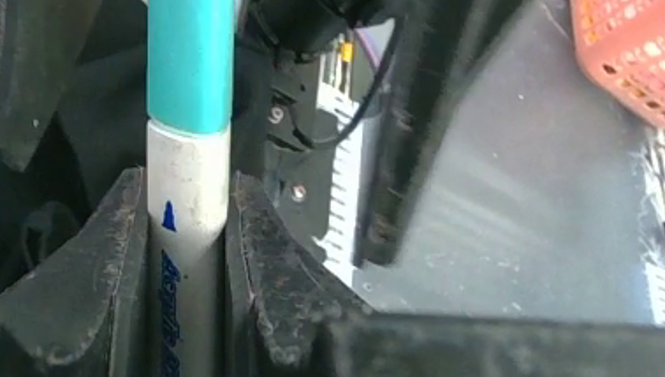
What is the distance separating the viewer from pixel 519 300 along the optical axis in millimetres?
623

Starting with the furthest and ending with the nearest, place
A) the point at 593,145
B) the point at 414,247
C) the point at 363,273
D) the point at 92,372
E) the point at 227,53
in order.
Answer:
the point at 593,145 → the point at 414,247 → the point at 363,273 → the point at 227,53 → the point at 92,372

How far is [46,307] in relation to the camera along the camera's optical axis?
3.08 inches

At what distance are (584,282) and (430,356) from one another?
2.253ft

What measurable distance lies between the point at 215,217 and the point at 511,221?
56.5 cm

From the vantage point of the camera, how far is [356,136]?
577 mm

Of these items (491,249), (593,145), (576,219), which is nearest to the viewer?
(491,249)

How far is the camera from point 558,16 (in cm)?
85.0

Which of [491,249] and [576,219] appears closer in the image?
[491,249]

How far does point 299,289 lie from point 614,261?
27.11 inches

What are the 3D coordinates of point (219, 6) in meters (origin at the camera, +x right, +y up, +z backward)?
(-0.015, 0.024, -0.099)

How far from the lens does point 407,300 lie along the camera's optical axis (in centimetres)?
54.5

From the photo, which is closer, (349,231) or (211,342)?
(211,342)

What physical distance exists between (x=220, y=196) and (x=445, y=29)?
4.1cm

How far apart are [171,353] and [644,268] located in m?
0.71

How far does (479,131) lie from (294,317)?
610mm

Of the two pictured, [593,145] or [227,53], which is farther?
[593,145]

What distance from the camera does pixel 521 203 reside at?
675 millimetres

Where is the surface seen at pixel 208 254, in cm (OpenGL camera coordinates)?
(-1.9, -1.0, -11.4)

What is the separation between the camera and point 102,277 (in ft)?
0.29

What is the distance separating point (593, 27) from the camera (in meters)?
0.82

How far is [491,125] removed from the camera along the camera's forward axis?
68.8 centimetres

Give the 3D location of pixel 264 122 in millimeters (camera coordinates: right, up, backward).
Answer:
(-45, 43, -496)
